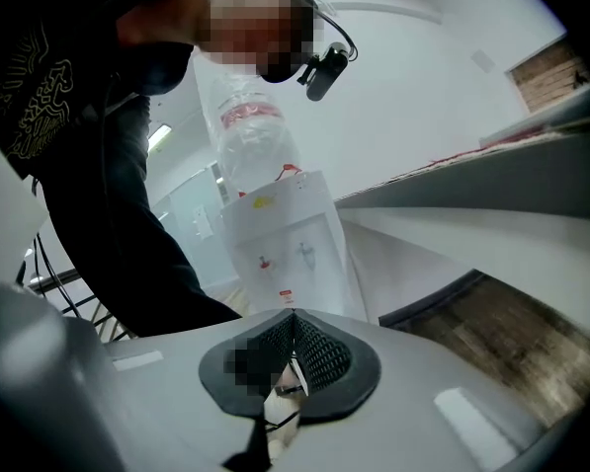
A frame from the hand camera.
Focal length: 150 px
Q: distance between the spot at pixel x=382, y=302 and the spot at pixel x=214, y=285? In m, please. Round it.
Roughly 3.30 m.

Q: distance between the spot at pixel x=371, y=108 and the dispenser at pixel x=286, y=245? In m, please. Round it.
Roughly 0.77 m.

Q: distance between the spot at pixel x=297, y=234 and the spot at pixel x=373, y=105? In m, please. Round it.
Roughly 0.76 m.

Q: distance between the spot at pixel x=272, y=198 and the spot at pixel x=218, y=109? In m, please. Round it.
Roughly 0.36 m.

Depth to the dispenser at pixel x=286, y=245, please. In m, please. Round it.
About 0.35 m from the camera.

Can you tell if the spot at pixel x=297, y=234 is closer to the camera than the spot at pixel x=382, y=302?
yes

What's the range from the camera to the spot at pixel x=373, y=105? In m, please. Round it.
It's about 0.53 m away.

